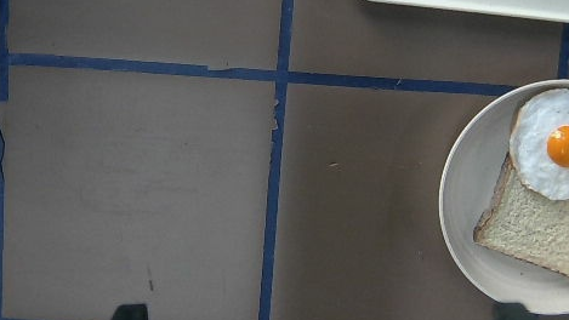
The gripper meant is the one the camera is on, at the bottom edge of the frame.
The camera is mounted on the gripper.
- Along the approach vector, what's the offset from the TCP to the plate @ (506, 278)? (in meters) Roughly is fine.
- 0.31 meters
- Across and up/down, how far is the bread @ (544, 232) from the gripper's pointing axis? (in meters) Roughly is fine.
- Right: 0.22 meters, then down: 0.07 meters
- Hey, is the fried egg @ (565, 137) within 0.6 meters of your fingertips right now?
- Yes
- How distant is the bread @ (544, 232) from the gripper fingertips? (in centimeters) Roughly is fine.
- 38 centimeters
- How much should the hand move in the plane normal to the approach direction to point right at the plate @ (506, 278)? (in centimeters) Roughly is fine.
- Right: 19 centimeters, then down: 12 centimeters
